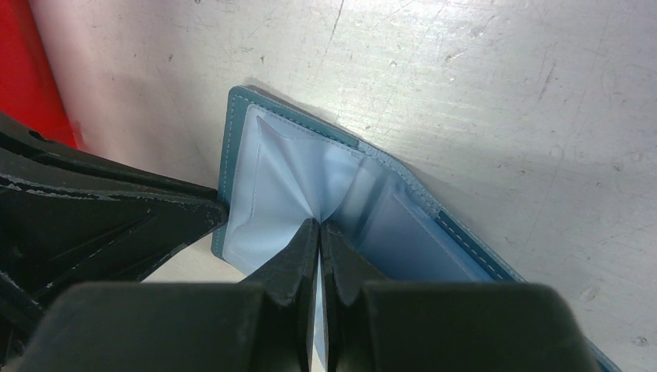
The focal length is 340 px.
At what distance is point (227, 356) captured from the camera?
0.096ft

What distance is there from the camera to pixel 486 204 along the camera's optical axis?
0.379 ft

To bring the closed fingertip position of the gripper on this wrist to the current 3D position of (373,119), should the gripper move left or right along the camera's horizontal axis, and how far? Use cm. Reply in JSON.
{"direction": "right", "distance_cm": 2.0}

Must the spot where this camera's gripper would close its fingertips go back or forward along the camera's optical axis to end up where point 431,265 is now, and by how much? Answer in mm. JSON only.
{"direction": "back", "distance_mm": 24}

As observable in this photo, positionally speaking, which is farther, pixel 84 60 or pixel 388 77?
pixel 84 60

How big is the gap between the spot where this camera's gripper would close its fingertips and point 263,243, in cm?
3.7

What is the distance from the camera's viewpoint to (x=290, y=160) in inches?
5.57

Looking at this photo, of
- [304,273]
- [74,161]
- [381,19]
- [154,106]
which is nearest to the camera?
[304,273]

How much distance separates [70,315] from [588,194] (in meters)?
0.124

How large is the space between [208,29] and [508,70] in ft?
0.384

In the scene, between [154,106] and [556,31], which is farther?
[154,106]

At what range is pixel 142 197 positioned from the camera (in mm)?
140

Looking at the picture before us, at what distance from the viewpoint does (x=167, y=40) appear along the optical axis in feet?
0.510

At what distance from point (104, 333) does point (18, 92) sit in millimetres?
241

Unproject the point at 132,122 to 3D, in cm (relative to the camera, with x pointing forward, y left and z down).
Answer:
(19.3, 11.2, -3.7)

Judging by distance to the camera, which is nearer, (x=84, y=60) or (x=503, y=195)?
(x=503, y=195)

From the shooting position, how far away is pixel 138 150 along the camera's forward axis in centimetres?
20.0

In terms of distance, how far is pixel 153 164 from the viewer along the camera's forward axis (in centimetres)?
19.9

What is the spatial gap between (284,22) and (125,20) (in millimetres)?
94

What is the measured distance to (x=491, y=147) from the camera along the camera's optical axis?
0.353 ft

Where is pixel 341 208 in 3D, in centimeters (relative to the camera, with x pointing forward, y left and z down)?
(14.1, -0.6, 1.0)

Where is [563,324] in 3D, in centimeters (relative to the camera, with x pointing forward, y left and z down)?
(3.2, -2.3, 1.3)

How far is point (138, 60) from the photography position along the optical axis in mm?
170

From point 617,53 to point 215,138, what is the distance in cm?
15.2

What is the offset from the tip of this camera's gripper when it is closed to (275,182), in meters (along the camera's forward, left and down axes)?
(0.000, 0.019, -0.020)

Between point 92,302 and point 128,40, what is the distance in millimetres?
178

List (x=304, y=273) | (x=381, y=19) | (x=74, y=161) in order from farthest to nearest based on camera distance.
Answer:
1. (x=74, y=161)
2. (x=381, y=19)
3. (x=304, y=273)
